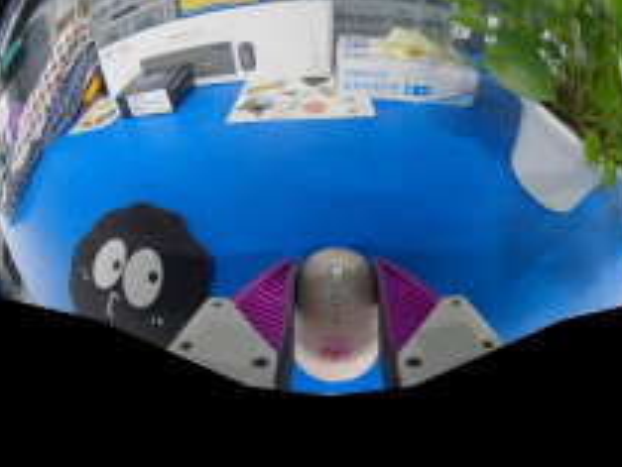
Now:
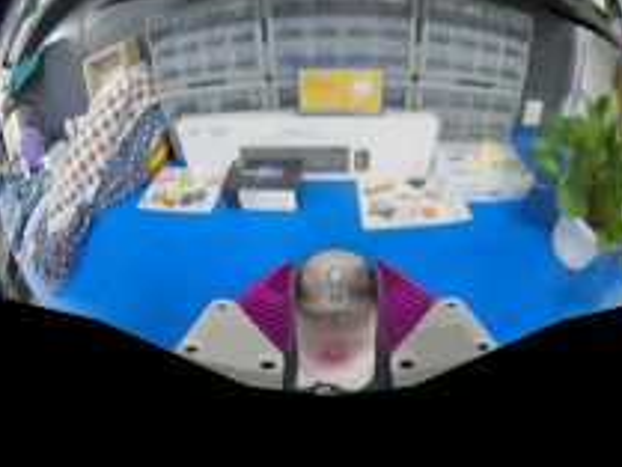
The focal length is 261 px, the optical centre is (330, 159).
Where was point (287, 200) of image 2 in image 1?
[162, 100]
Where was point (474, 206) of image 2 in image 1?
[385, 105]
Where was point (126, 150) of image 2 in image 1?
[66, 85]
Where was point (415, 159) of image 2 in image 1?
[308, 49]
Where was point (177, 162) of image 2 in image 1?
[106, 93]
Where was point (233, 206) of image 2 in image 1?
[127, 116]
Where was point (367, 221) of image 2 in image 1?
[234, 116]
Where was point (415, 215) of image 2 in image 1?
[295, 110]
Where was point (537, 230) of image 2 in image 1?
[484, 143]
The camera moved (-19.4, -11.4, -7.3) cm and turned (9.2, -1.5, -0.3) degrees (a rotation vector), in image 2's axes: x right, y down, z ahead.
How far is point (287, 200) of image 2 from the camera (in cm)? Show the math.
Same point in image 1: (162, 100)
Lens distortion: too large to triangulate
Depth ≈ 45.4 cm
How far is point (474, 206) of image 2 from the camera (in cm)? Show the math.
Same point in image 1: (385, 105)
Lens distortion: too large to triangulate
Depth ≈ 45.9 cm
